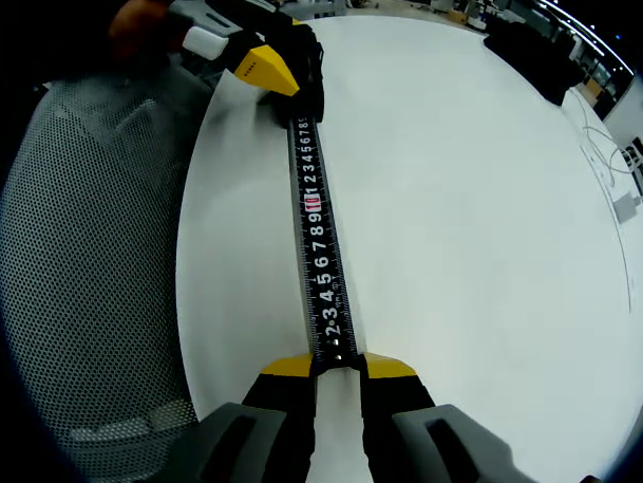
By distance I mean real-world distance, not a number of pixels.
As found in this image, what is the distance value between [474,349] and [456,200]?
0.353ft

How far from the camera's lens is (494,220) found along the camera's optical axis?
5.33 inches

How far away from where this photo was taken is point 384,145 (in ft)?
0.544

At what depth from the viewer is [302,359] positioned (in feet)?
0.309

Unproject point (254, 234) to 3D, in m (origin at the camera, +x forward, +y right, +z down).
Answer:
(0.153, -0.047, -0.005)

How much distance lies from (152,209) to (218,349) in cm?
13.7

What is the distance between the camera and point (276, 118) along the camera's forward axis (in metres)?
0.191

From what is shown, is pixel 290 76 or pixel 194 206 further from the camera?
pixel 194 206

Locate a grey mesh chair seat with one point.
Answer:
(93, 255)

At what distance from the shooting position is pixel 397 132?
169 millimetres

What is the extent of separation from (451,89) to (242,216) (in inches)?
10.60

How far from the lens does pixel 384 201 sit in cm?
15.0

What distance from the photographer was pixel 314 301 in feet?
0.404

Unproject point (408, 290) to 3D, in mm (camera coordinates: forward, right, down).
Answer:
(129, 53, 30)

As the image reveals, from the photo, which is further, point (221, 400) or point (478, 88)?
point (478, 88)

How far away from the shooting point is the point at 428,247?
0.136 m

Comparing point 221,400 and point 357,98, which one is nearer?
point 221,400

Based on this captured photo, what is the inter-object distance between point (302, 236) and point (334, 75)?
203 mm
